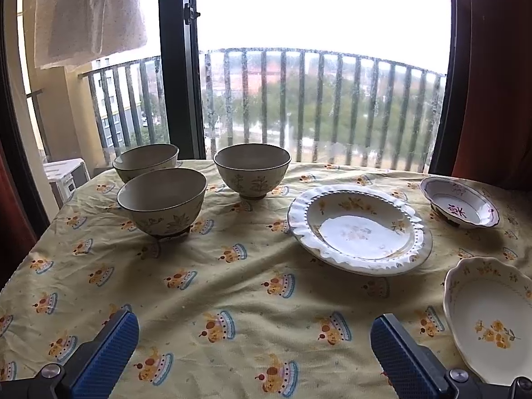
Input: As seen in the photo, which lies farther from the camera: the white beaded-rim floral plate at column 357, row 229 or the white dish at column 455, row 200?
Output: white dish
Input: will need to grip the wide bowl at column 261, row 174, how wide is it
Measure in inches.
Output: 4.1
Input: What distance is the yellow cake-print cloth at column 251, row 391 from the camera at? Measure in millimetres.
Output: 212
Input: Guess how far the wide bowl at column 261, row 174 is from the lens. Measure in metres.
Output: 0.404
